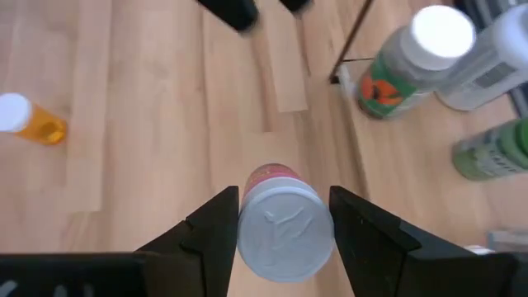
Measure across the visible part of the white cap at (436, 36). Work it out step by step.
Physical size: about 4.8 cm
Endpoints: (415, 15), (458, 58)
Apparent size = sqrt((458 - 415)^2 + (58 - 15)^2) = 61 px
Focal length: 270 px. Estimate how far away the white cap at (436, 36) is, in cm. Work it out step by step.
Depth = focal length * physical size / apparent size = 270 * 4.8 / 61 = 21.2 cm
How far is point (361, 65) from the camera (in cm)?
33.1
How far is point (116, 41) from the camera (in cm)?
39.2
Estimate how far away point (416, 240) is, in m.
0.063
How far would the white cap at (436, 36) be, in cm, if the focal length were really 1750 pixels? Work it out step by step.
Depth = focal length * physical size / apparent size = 1750 * 4.8 / 61 = 137.7 cm
